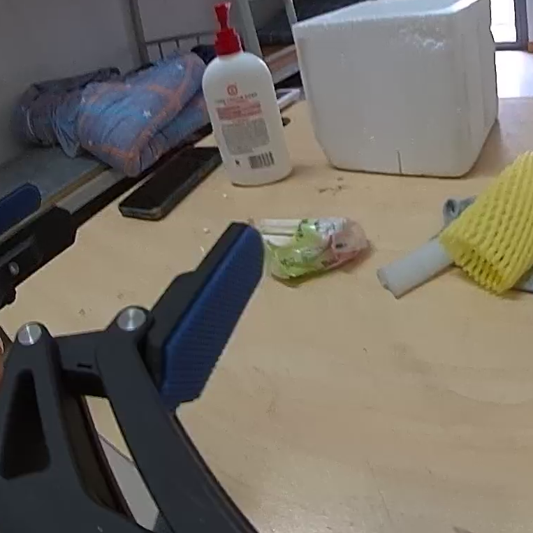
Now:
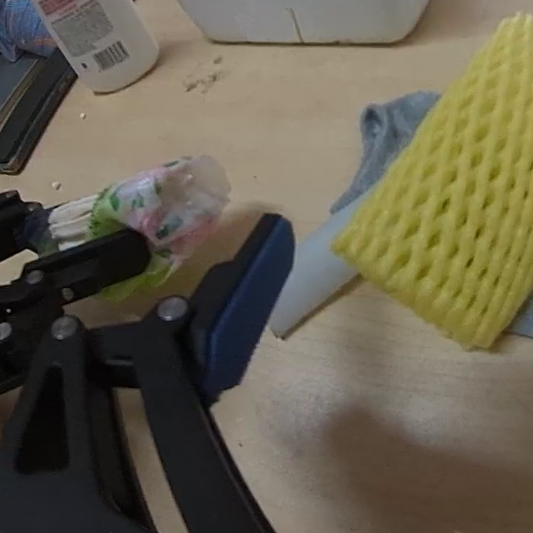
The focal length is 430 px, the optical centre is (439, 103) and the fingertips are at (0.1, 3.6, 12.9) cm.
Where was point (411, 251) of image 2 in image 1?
[472, 245]
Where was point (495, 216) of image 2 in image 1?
[509, 236]
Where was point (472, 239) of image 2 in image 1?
[498, 243]
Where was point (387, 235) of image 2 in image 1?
[463, 237]
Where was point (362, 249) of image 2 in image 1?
[451, 241]
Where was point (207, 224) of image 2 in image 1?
[354, 251]
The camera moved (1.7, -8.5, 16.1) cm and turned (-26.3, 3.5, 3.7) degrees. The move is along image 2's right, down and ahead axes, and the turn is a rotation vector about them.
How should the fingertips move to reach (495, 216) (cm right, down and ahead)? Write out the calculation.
Match in image 1: (509, 236)
Lens distortion: small
Corrected for the turn = (509, 236) rotated by (26.3, -3.5, -3.7) degrees = (482, 30)
Parallax in y = 30 - 216 = -186 px
Pixels from centre = 30 - 103 = -73 px
Depth = (focal length * move down - pixels from centre * move ahead) / parallax = (430 * (-8.5) - (-73) * 16.1) / (-186) = (-3655 - (-1175.3)) / (-186) = -2479.7 / (-186) = 13.3 cm
Right of the camera = (x - centre x) * depth / focal length = (495 - 439) * 13.3 / 430 = 1.7 cm
Down from the camera = (y - centre y) * depth / focal length = (216 - 103) * 13.3 / 430 = 3.5 cm
From the fingertips = (right, down, depth) - fingertips = (1.7, 3.5, 13.3) - (0.1, 3.6, 12.9) = (1.6, -0.1, 0.4) cm
If I closed now, would that point be between the fingertips? yes
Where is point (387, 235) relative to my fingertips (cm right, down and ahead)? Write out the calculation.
Match in image 1: (463, 237)
Lens distortion: small
Corrected for the turn = (463, 237) rotated by (26.3, -3.5, -3.7) degrees = (438, 34)
Parallax in y = 34 - 235 = -201 px
Pixels from centre = 34 - 103 = -69 px
Depth = (focal length * move down - pixels from centre * move ahead) / parallax = (430 * (-8.5) - (-69) * 16.1) / (-201) = (-3655 - (-1110.9)) / (-201) = -2544.1 / (-201) = 12.7 cm
Right of the camera ~ -1.6 cm
Down from the camera ~ 4.1 cm
From the fingertips = (right, down, depth) - fingertips = (-1.6, 4.1, 12.7) - (0.1, 3.6, 12.9) = (-1.7, 0.5, -0.2) cm
If I closed now, would that point be between the fingertips? yes
